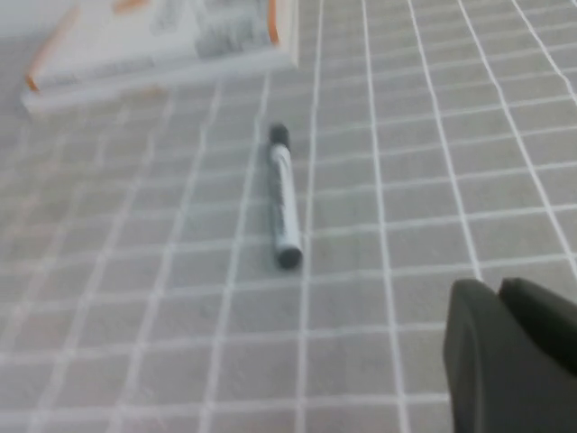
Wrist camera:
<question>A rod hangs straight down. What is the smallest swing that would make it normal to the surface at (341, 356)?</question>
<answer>approximately 0°</answer>
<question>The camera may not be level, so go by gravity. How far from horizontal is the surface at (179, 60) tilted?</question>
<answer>approximately 69°</answer>
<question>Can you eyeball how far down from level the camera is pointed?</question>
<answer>approximately 39°</answer>
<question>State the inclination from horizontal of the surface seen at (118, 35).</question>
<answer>approximately 2°</answer>
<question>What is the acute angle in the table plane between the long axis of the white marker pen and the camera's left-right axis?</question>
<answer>approximately 87°</answer>
